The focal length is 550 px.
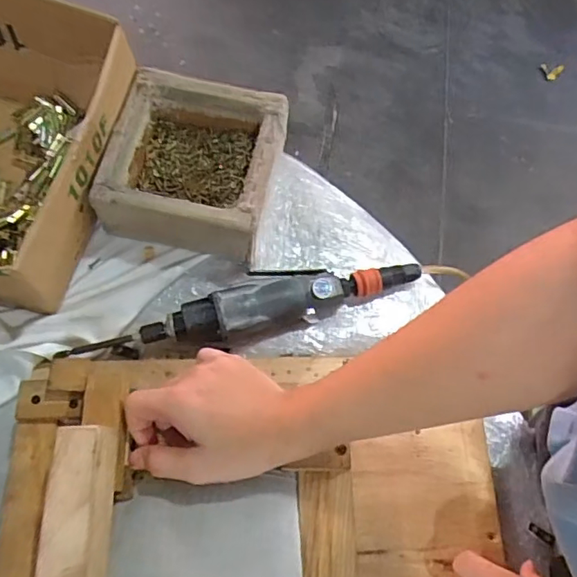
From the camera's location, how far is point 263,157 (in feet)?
1.820

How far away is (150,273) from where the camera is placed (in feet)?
1.889

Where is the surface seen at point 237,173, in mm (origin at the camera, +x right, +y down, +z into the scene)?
(-57, -128, 610)

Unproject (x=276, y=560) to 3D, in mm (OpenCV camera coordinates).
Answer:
(-10, 214, 431)

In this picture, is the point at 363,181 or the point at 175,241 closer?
the point at 175,241

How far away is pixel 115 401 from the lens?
1.479ft

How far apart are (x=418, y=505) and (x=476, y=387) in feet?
0.701

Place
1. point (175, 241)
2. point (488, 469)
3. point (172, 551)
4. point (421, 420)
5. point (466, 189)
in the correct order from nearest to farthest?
point (421, 420) → point (172, 551) → point (488, 469) → point (175, 241) → point (466, 189)

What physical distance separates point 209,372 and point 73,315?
195mm

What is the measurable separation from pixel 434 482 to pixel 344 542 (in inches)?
4.19

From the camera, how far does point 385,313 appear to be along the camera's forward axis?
57.9 cm

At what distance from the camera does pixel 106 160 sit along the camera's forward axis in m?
0.551

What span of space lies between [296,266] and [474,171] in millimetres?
1174

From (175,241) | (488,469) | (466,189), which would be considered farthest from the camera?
(466,189)

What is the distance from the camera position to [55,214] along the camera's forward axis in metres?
0.498

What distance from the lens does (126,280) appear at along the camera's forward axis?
1.873 ft

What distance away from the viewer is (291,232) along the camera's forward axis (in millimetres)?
609

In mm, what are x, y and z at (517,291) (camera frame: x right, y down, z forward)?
(127, 2, 303)

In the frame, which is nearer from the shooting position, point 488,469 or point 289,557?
point 289,557

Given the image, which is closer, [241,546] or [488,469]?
[241,546]

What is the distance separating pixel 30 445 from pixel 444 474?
0.368 m

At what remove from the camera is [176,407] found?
1.371ft

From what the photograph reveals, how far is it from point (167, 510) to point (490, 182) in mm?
1410
